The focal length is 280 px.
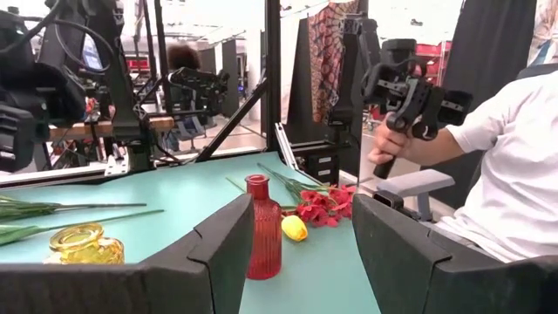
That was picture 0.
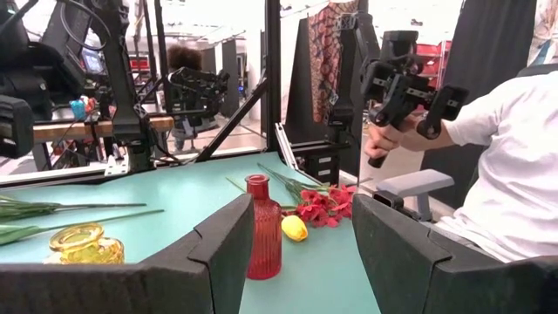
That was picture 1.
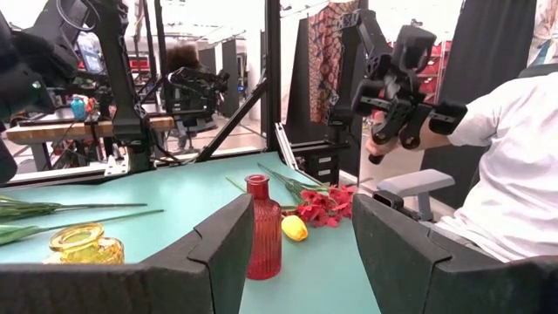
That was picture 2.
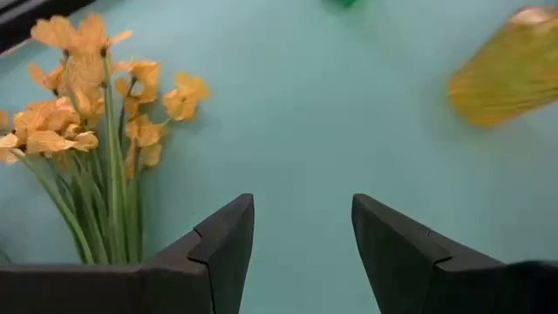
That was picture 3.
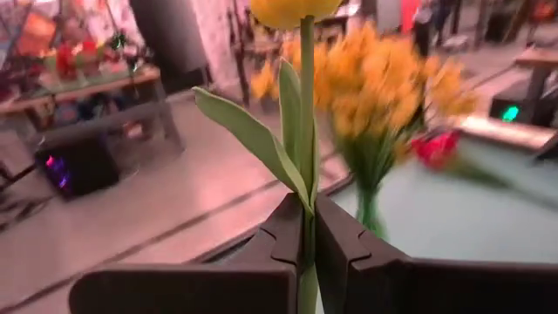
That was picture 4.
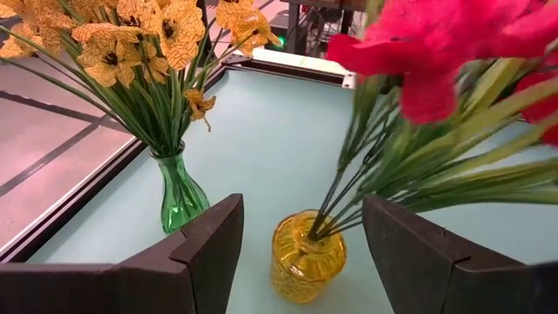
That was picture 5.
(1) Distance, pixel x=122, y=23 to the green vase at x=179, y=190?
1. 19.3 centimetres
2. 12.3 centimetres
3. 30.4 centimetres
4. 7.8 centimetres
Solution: 1
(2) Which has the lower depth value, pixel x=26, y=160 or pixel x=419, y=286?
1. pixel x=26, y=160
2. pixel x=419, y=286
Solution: 2
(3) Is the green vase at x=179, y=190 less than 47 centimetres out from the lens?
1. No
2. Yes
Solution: 2
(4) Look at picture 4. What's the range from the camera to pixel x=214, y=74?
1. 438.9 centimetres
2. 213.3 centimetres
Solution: 1
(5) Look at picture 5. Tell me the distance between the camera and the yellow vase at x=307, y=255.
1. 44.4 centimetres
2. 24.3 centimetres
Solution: 2
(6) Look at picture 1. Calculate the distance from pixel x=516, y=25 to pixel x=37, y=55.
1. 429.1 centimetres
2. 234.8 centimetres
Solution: 2
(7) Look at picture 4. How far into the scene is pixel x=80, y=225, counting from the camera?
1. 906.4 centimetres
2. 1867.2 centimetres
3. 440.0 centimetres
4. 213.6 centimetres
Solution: 4
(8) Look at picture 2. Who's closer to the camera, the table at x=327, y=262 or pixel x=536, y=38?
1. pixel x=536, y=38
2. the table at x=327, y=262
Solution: 2
